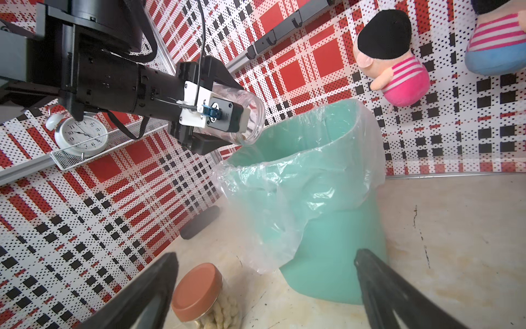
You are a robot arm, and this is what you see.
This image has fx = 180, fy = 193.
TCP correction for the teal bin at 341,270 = 10.4 cm to the right, 14.9 cm down.
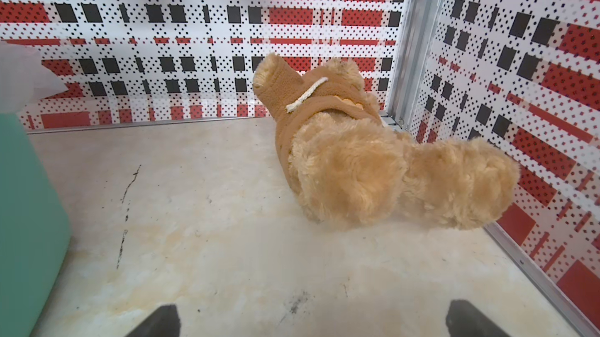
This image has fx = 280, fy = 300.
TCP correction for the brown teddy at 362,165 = 2.9 cm to the right, 1.7 cm up.
